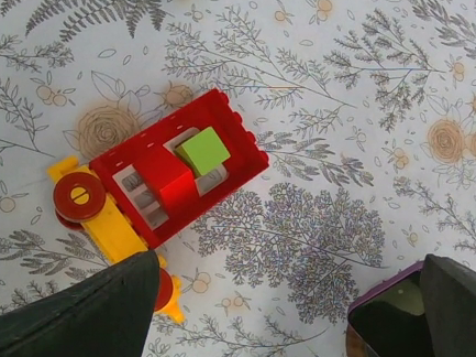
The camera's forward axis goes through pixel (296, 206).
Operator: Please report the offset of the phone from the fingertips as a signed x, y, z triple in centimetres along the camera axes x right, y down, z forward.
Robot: (6.0, 4.6, 14.4)
